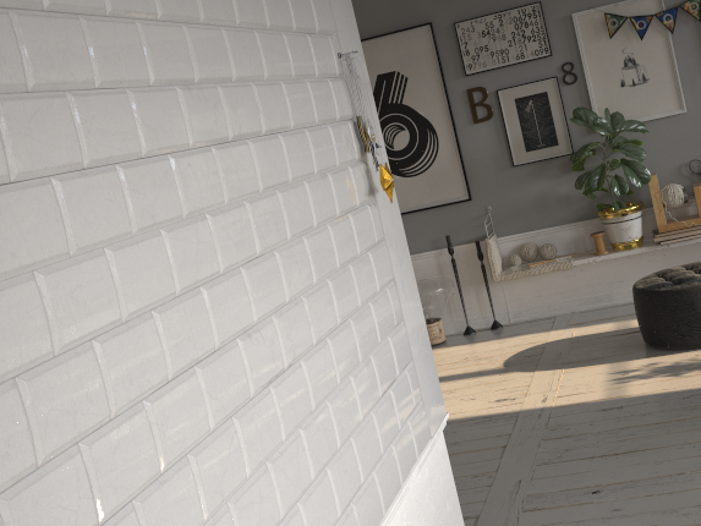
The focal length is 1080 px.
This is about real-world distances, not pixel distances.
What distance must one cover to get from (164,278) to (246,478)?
0.41 metres

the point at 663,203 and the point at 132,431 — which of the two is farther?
the point at 663,203

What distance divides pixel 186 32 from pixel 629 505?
102 inches

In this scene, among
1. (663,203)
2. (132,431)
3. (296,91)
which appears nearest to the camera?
(132,431)

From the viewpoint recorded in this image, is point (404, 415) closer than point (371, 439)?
No

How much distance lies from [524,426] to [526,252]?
2283 millimetres

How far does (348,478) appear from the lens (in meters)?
2.45

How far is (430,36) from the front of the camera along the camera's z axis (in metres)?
7.21

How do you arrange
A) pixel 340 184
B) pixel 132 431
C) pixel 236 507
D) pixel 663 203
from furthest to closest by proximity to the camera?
pixel 663 203 > pixel 340 184 > pixel 236 507 > pixel 132 431

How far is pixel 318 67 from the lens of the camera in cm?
282

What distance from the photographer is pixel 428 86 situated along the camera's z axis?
23.9 feet

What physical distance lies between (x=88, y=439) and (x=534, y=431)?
12.1ft

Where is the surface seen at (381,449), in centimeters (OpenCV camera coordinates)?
(8, 46, 273)

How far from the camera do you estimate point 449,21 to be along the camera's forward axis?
7179 millimetres

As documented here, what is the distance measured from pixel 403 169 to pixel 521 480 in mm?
3401

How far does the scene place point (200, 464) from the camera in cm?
181

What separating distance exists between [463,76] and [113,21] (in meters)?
5.61

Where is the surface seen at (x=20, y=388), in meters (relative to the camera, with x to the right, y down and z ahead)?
(-0.42, 0.16, 1.40)

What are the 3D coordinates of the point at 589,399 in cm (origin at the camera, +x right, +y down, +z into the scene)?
(116, 66, 525)

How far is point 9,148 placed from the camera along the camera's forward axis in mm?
1458

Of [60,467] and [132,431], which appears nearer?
[60,467]

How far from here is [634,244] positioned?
22.4ft

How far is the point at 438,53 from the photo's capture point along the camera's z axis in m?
7.21
